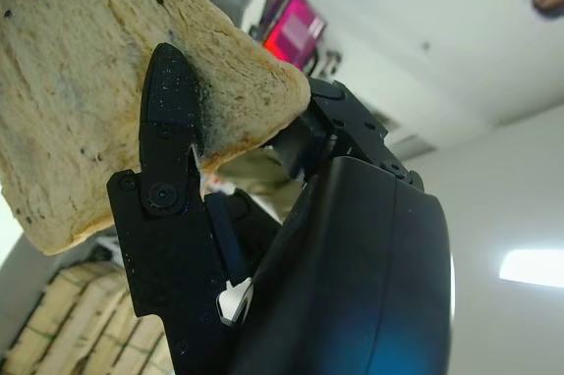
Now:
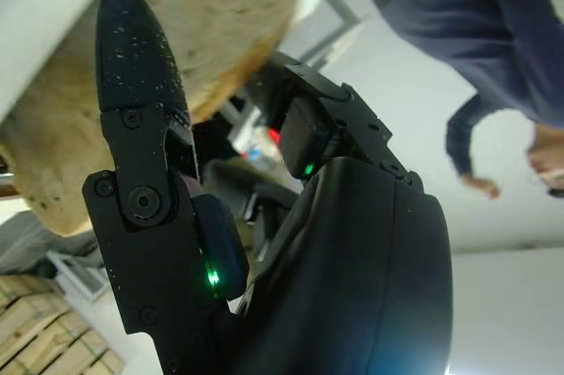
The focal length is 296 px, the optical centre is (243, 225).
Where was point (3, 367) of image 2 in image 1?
[96, 343]
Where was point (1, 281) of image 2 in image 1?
[68, 273]
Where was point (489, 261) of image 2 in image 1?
[542, 126]
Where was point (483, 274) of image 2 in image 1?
[538, 141]
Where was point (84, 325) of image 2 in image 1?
hidden
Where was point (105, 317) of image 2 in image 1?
hidden
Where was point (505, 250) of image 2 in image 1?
[558, 109]
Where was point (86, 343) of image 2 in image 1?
hidden
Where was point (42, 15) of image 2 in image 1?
out of view
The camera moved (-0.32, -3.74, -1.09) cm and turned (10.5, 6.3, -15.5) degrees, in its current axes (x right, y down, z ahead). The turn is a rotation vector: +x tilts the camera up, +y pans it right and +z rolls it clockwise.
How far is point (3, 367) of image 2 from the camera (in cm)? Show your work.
Match in image 1: (96, 343)
Lens distortion: small
Without the rotation = (96, 343) rotated by (-10.5, -6.3, 15.5) degrees = (-2, 365)
Parallax in x = -2 - 3 = -5 px, too small to triangulate
Depth by eye: about 219.7 cm
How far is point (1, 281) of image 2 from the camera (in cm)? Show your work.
Match in image 1: (68, 273)
Lens distortion: small
Without the rotation = (68, 273) rotated by (-10.5, -6.3, 15.5) degrees = (-1, 276)
Parallax in y = 276 - 281 = -5 px, too small to triangulate
Depth by eye: about 232.2 cm
